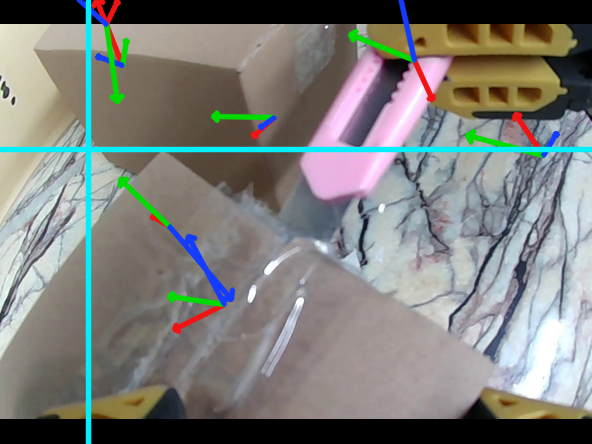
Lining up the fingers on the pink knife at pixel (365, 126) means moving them 2 cm right and 6 cm up.
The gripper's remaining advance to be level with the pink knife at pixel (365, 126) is 4 cm.
